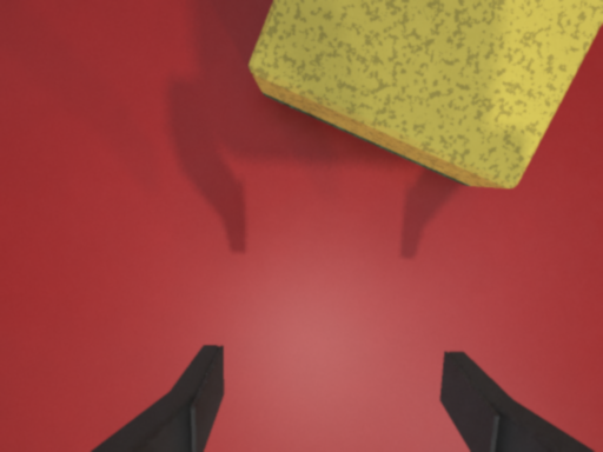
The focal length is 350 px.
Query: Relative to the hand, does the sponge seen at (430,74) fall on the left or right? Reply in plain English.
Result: Aligning the TCP with the sponge seen at (430,74) requires a shift to the right.
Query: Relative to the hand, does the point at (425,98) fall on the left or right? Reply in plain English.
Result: Aligning the TCP with the point at (425,98) requires a shift to the right.
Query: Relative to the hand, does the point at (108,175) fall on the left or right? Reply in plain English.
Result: Aligning the TCP with the point at (108,175) requires a shift to the left.
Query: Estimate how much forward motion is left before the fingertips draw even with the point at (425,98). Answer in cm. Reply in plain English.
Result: Counting only the direction the gripper points, the point at (425,98) is ahead of the jaw tips by 2.4 centimeters.
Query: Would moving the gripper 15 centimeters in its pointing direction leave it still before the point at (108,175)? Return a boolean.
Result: false
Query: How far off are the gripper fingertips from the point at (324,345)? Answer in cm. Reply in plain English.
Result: Straight-line range from the fingertips to the point at (324,345): 6.7 centimeters.
